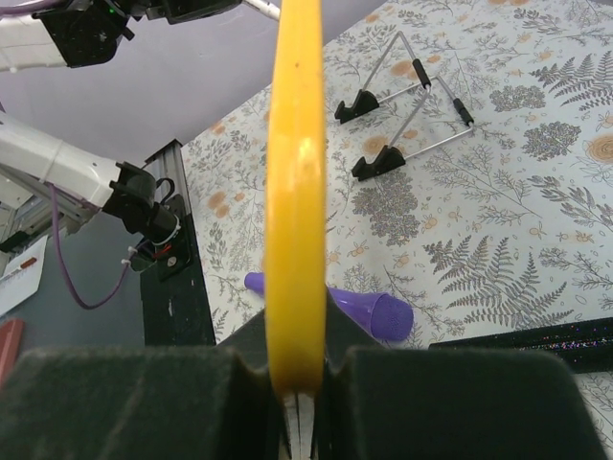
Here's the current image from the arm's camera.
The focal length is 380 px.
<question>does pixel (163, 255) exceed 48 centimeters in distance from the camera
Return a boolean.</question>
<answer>True</answer>
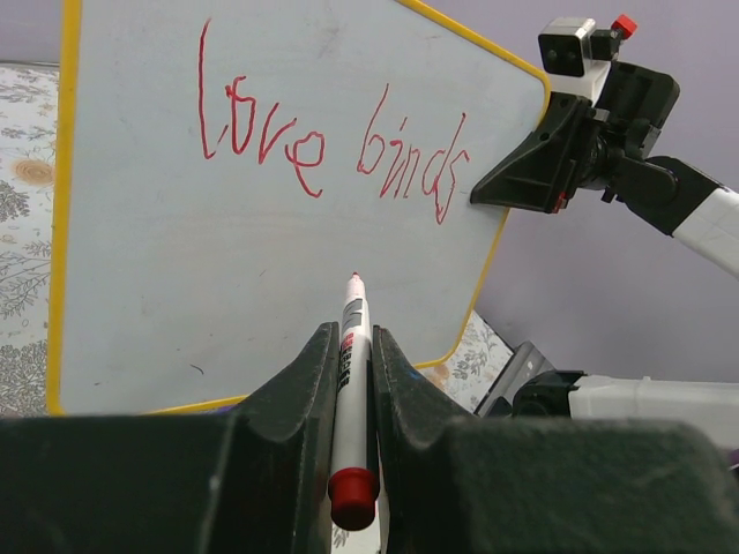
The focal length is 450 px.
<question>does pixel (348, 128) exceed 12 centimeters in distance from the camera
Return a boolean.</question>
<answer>True</answer>
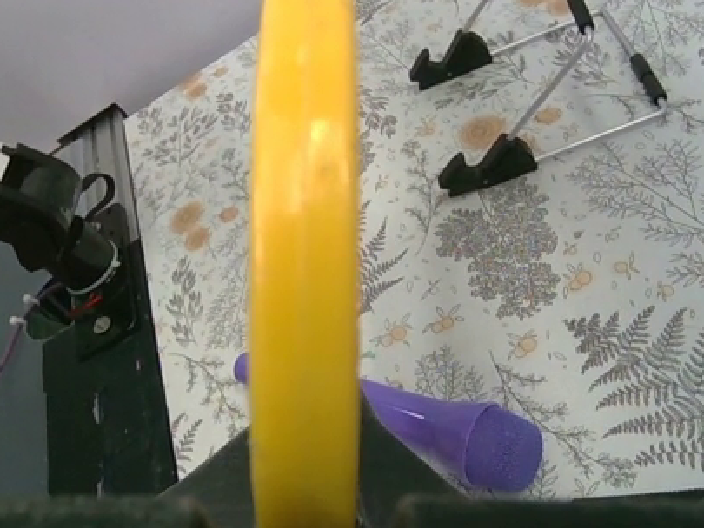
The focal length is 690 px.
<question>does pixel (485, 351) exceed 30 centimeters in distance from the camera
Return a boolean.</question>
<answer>True</answer>
